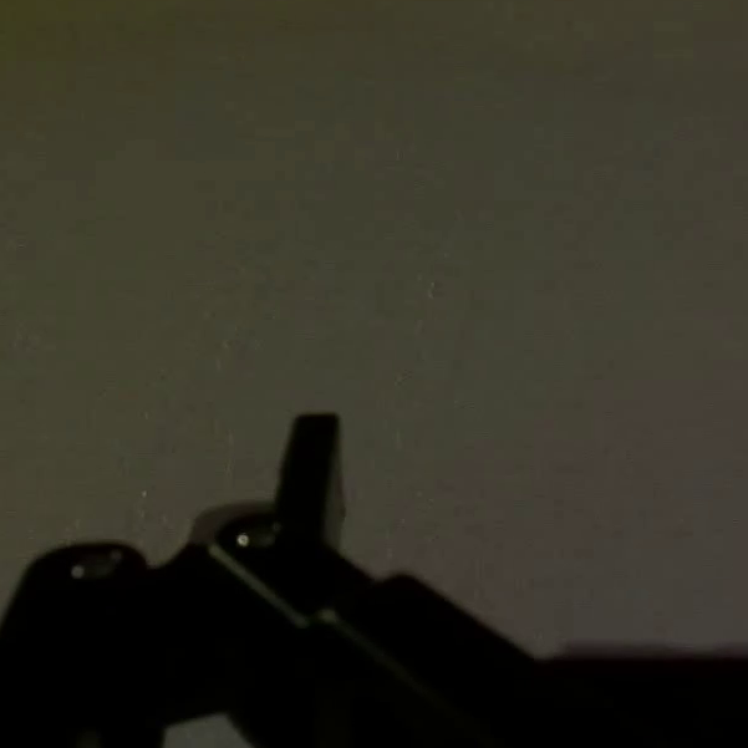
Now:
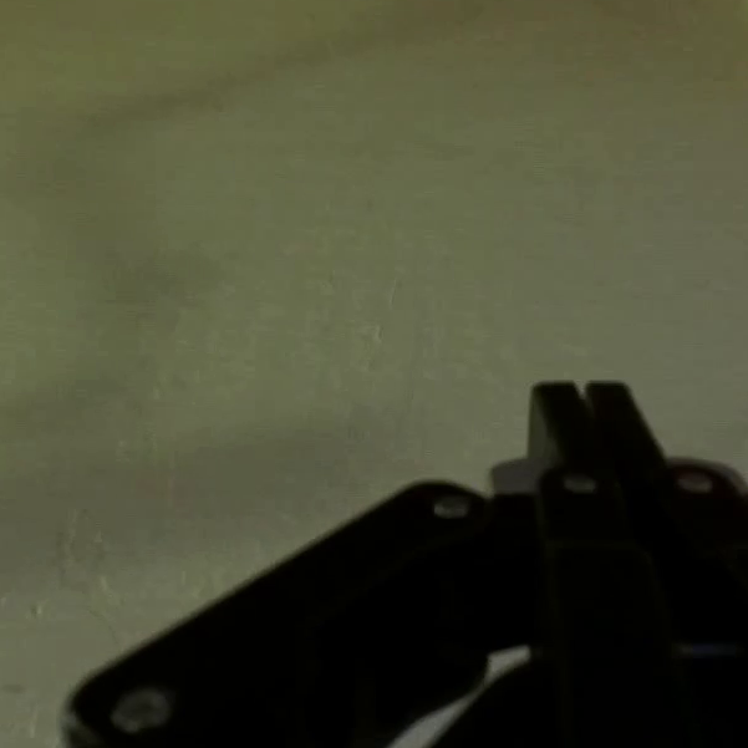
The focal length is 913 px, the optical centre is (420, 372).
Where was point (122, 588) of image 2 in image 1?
hidden
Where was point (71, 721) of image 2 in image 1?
on the gripper
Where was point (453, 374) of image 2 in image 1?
[503, 336]
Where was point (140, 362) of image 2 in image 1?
[202, 330]
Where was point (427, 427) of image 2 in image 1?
[473, 399]
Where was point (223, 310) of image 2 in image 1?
[281, 267]
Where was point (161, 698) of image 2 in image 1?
on the gripper
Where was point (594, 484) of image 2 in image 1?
on the gripper
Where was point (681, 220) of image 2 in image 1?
out of view
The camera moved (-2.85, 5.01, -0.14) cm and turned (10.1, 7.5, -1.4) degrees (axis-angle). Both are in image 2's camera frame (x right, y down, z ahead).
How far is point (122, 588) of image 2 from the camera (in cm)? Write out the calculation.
Same point in image 1: hidden, so can't triangulate
Depth ≈ 27.7 cm
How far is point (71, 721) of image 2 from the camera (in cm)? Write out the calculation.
Same point in image 1: it moves with the camera, so can't triangulate
Depth ≈ 8.2 cm
